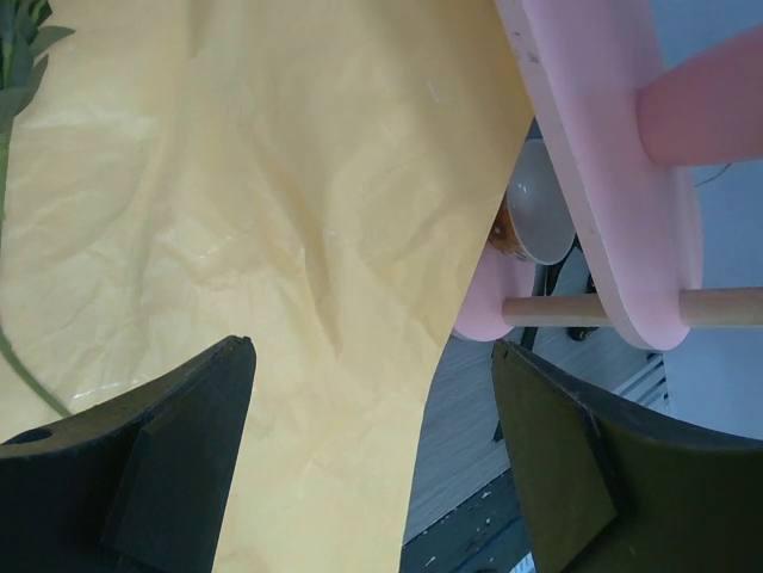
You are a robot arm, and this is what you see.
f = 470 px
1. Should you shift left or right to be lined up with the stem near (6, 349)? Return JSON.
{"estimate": "left"}
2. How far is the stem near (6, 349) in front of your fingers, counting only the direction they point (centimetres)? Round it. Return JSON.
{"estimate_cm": 6}
